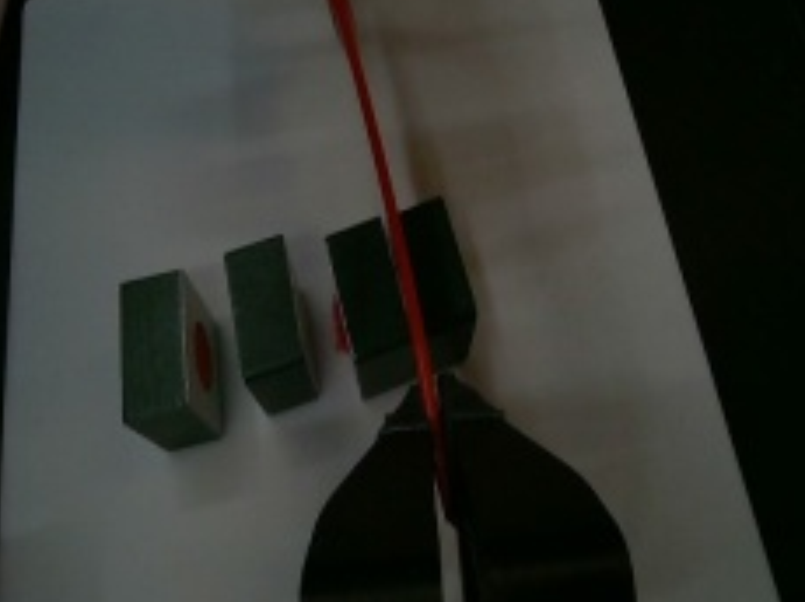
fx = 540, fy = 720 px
> check: width of the sushi at pixel <285, 323> < 0.05 m?
(a) Yes (b) No
(a) Yes
> How far does the camera sit from the white board at pixel <187, 155>?
(a) 0.327 m (b) 0.228 m
(b) 0.228 m
